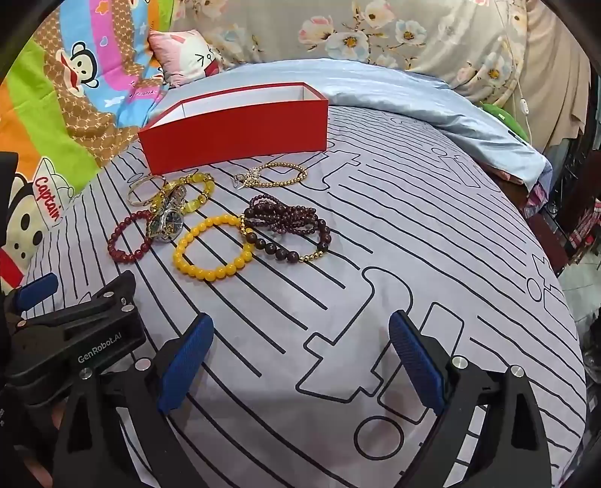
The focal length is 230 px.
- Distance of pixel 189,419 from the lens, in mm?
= 88
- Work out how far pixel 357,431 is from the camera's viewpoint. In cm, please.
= 8.7
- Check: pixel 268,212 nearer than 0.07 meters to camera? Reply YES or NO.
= NO.
